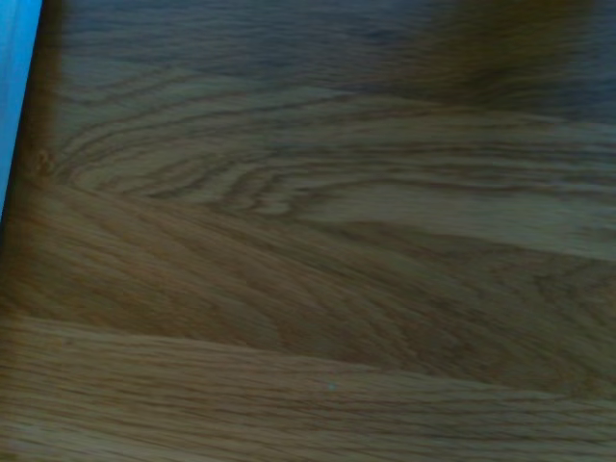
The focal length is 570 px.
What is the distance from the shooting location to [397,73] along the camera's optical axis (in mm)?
216

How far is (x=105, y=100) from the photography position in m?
0.219

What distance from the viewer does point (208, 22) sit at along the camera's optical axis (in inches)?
8.62

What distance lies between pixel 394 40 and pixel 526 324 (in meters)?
0.116

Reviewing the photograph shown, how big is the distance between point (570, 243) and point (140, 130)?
0.165 m

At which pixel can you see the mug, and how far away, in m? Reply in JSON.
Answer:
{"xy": [14, 105], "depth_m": 0.217}

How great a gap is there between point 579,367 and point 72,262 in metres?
0.190

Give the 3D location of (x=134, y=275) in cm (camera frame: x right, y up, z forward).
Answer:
(-6.8, -1.5, 21.6)

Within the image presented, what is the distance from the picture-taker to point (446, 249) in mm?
214

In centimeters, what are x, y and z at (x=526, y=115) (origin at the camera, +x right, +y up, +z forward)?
(7.8, 4.4, 21.5)

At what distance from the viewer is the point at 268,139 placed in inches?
8.53

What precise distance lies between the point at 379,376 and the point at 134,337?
0.092 m

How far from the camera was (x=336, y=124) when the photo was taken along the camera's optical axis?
0.709 ft

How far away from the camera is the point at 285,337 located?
0.701 feet

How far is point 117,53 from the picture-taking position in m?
0.219
